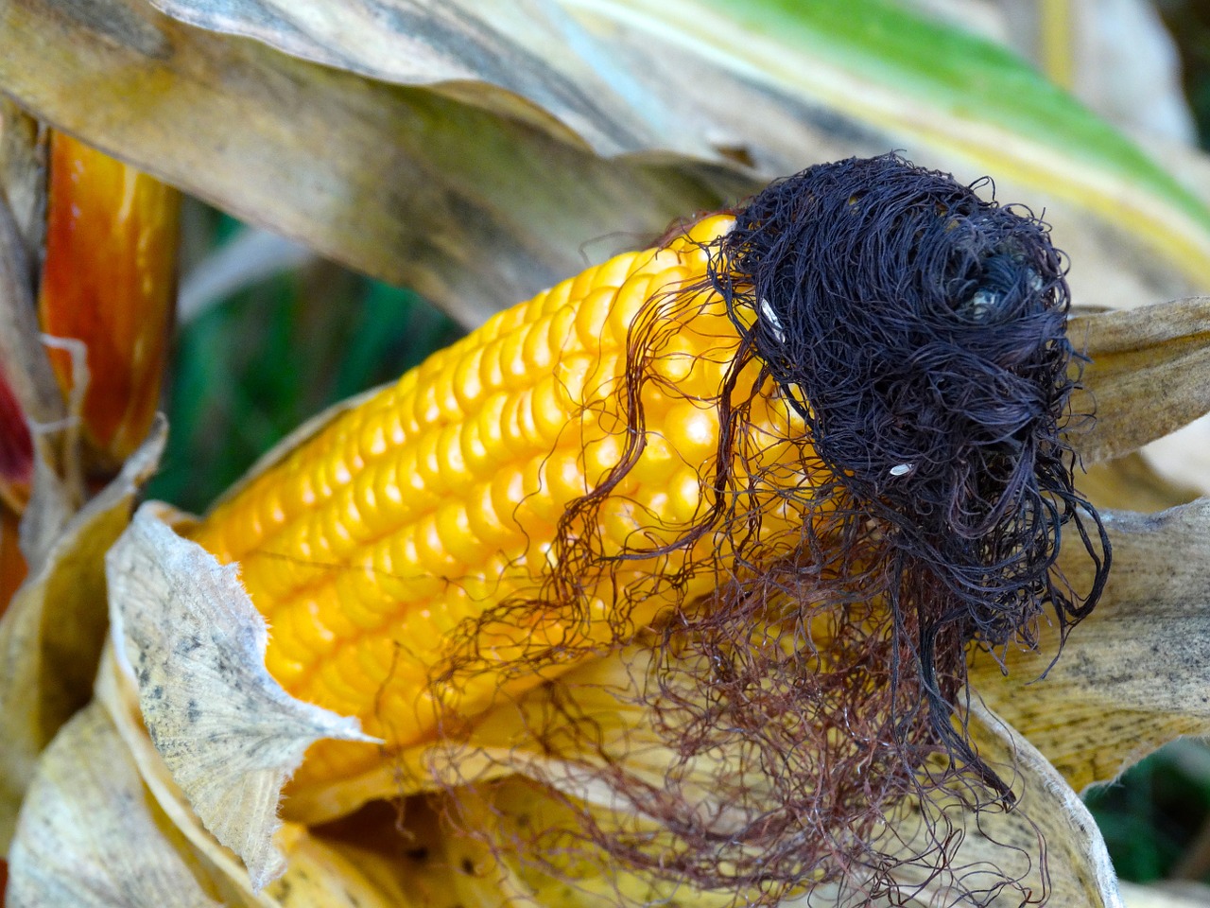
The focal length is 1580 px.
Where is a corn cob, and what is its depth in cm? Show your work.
Position in the image: (484, 493)
Edges: (267, 657), (726, 314)
Size in the image = √((726 − 267)² + (657 − 314)²) = 573 px
True size ≈ 9.8 cm
Depth = focal length × true size / size in the image = 1580 × 9.8 / 573 = 27.0 cm
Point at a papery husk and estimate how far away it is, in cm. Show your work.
Position in the image: (212, 688)
Edges: (136, 514), (285, 869)
Size in the image = √((285 − 136)² + (869 − 514)²) = 385 px
True size ≈ 6.3 cm
Depth = focal length × true size / size in the image = 1580 × 6.3 / 385 = 25.9 cm
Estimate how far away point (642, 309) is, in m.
0.246
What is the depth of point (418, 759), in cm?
29.3
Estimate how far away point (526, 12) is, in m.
0.324
